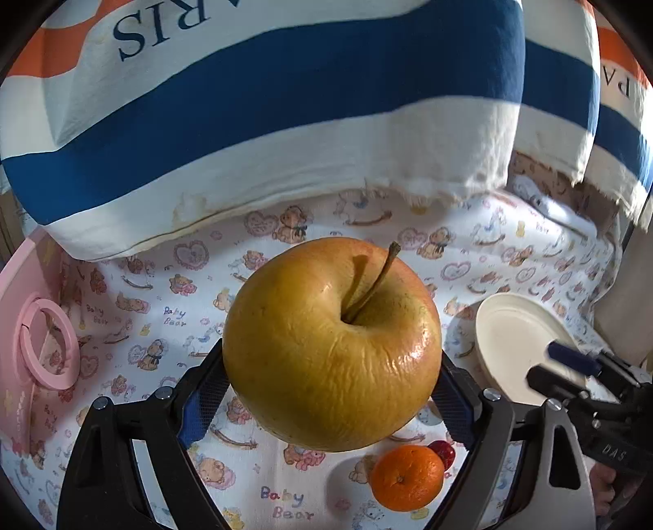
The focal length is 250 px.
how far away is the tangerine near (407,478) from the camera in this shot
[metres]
Roughly 0.106 m
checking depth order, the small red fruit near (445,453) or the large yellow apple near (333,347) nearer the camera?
The large yellow apple
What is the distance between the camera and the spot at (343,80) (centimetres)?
Roughly 10.5 cm
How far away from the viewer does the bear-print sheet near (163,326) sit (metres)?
Roughly 0.222 m
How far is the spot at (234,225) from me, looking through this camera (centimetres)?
Roughly 19.6 cm
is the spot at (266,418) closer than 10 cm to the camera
Yes
